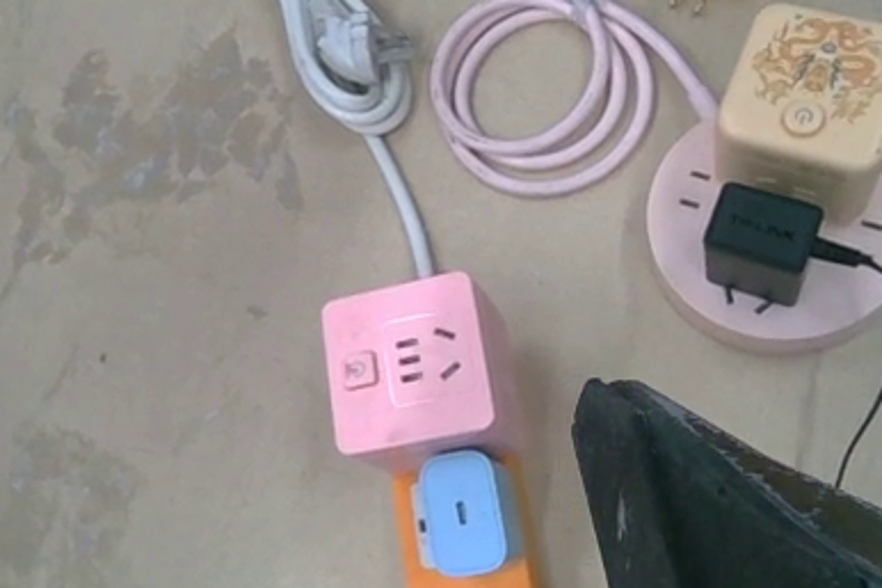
The black plug adapter @ 759,239: how wide?
[1] 6.9 centimetres [2] 3.3 centimetres [3] 1.6 centimetres

[2] 3.3 centimetres

What's the distance to the black plug adapter @ 759,239 from the camera position?
[1] 33.8 centimetres [2] 24.1 centimetres

[1] 33.8 centimetres

